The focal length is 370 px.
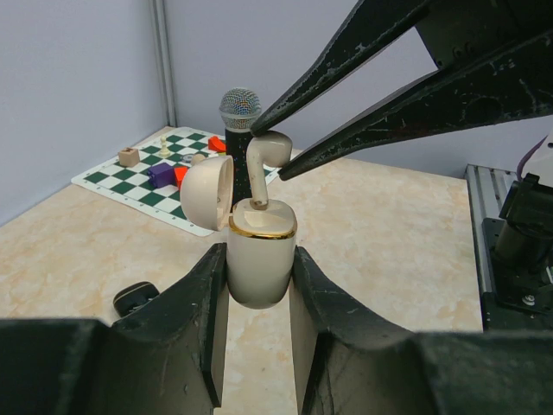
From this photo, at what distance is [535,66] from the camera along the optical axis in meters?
0.09

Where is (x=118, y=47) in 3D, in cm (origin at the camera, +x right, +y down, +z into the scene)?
(-33.4, -33.9, 76.9)

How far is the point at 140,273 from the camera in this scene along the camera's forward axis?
1.645ft

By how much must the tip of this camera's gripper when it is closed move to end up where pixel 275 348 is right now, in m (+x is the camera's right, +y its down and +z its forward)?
(0.006, 0.138, 0.266)

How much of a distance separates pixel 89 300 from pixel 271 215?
428mm

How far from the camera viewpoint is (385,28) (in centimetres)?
10.6

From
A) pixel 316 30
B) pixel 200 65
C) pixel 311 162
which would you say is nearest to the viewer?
pixel 311 162

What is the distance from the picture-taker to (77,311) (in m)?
0.44

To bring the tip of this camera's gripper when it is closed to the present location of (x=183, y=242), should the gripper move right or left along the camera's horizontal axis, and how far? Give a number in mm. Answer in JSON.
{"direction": "left", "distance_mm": 134}

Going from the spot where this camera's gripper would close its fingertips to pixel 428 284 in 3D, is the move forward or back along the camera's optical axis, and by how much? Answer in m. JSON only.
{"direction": "forward", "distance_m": 0.362}

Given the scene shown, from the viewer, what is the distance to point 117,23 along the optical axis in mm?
753

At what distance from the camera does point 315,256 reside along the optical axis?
0.55 m

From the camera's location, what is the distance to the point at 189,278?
10.5cm

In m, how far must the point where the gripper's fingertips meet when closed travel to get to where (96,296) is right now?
0.40

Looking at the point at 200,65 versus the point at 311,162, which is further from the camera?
the point at 200,65

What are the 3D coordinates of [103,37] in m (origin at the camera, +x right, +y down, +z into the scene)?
(-0.347, -0.340, 0.724)

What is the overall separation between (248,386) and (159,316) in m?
0.34

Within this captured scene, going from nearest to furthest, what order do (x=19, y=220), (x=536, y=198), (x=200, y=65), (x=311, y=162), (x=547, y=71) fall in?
1. (x=547, y=71)
2. (x=311, y=162)
3. (x=536, y=198)
4. (x=19, y=220)
5. (x=200, y=65)

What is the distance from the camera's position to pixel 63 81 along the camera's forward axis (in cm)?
65.9

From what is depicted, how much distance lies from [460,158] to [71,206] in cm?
77.6

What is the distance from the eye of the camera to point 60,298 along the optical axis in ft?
1.50

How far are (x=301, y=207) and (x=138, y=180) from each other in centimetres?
31.9

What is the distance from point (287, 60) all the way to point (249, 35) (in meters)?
0.10

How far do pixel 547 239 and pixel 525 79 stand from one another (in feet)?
1.61

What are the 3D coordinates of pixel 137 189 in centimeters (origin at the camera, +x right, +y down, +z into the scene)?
(-25.9, -3.3, 68.1)

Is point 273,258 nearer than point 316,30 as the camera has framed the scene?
Yes

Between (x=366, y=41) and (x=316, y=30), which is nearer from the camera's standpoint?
(x=366, y=41)
